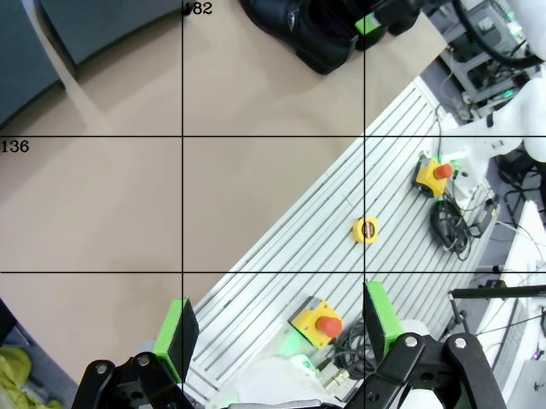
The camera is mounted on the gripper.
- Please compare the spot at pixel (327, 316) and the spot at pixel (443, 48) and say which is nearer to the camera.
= spot at pixel (327, 316)
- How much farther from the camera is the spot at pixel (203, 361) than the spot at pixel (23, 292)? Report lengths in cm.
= 21.1
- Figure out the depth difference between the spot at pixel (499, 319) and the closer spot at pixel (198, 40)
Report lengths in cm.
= 25.7
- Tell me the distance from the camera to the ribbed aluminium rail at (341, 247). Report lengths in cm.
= 66.7
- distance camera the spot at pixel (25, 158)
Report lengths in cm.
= 33.8
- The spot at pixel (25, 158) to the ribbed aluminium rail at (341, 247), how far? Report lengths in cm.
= 62.3
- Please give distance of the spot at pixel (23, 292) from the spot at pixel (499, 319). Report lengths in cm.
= 112.0
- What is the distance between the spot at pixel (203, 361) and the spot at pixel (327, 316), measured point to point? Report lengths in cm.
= 24.9
